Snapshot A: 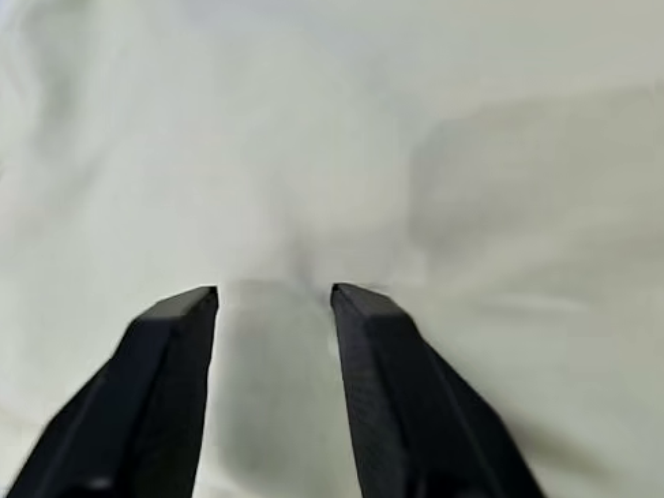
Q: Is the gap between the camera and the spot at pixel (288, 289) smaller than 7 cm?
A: nope
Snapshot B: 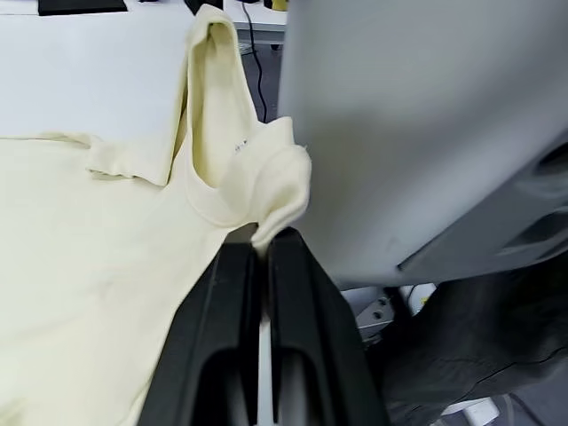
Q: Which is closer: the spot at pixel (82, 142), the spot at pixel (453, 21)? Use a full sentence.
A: Depth-wise, of the spot at pixel (82, 142) and the spot at pixel (453, 21), the nearer is the spot at pixel (453, 21).
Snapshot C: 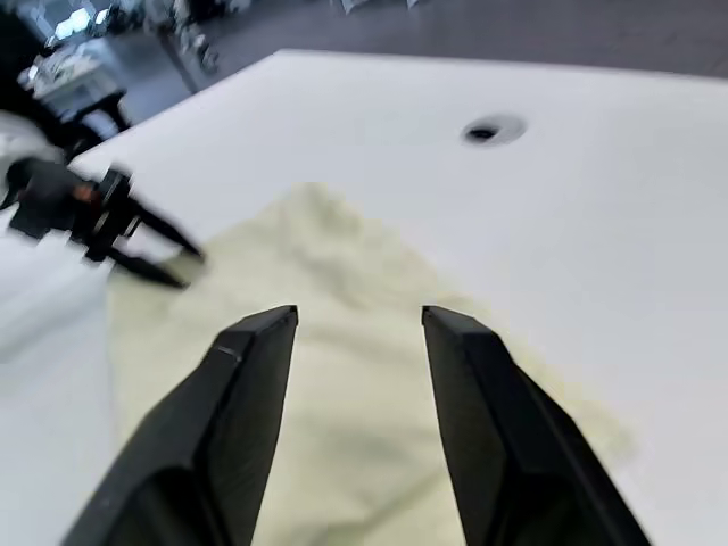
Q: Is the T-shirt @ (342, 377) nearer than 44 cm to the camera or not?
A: yep
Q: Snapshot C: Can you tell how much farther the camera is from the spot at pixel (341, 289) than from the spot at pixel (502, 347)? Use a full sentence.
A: Subtracting the depth of the spot at pixel (502, 347) from that of the spot at pixel (341, 289) gives 21.2 cm.
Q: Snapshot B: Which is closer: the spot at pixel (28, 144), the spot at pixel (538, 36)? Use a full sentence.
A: Out of the spot at pixel (28, 144) and the spot at pixel (538, 36), closest to the camera is the spot at pixel (538, 36).
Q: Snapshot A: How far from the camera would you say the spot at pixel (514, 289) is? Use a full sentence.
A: The camera sees the spot at pixel (514, 289) at a depth of 9.3 cm.
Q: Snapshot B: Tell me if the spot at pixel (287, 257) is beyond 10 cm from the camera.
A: nope
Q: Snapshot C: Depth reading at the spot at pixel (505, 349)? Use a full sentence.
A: The camera sees the spot at pixel (505, 349) at a depth of 6.9 cm.
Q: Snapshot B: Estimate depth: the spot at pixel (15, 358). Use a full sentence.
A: From the lens, the spot at pixel (15, 358) is about 17.1 cm away.
